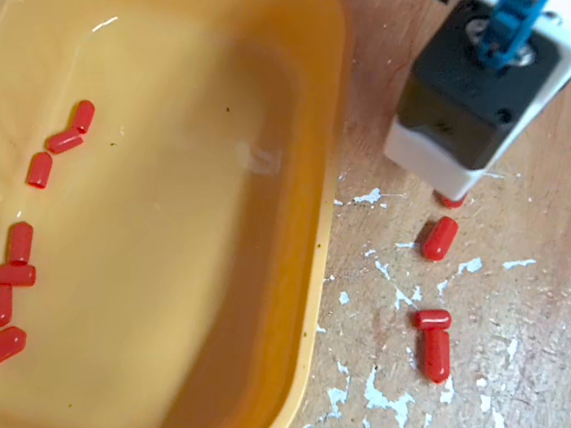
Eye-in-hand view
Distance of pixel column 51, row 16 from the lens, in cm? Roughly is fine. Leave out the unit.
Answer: 29
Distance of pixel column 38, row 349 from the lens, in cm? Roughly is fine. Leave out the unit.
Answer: 25
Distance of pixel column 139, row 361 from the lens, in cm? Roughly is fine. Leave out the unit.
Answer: 26
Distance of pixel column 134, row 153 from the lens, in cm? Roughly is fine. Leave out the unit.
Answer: 30
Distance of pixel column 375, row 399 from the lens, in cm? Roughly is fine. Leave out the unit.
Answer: 27
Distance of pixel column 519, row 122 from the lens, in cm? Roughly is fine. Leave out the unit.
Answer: 16
